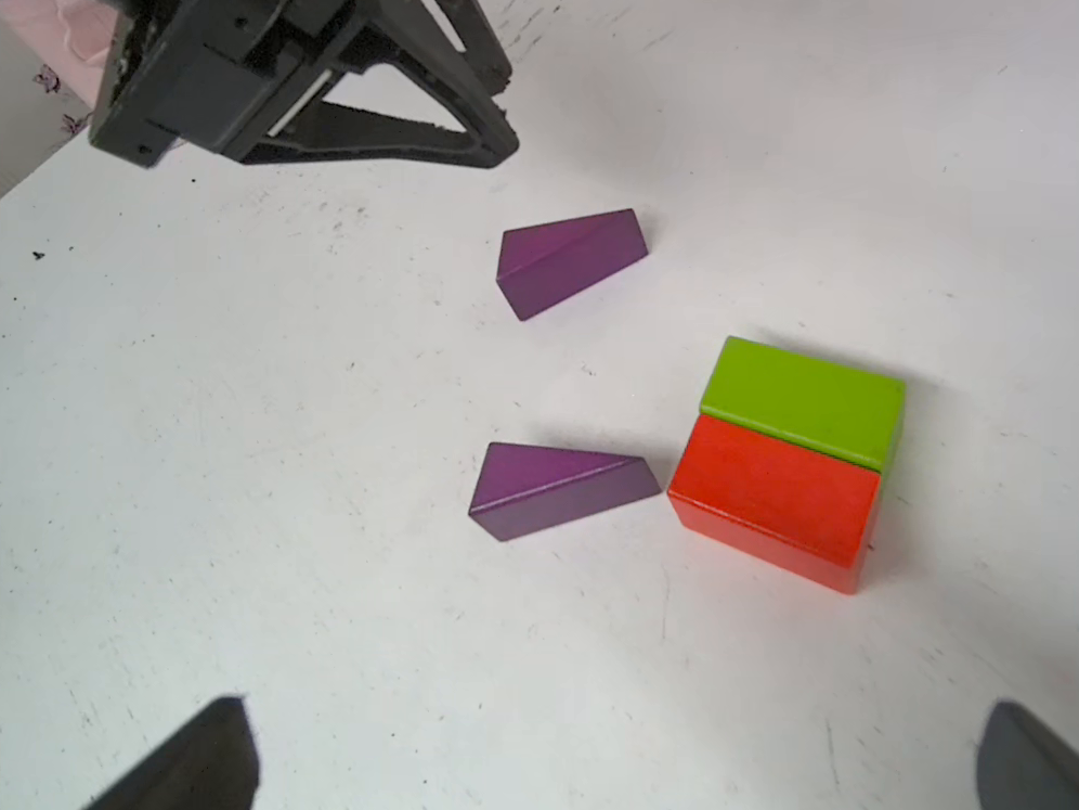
width of the green block in scene	28 millimetres
the green block camera range	236 millimetres
the green block size along longest axis	60 millimetres
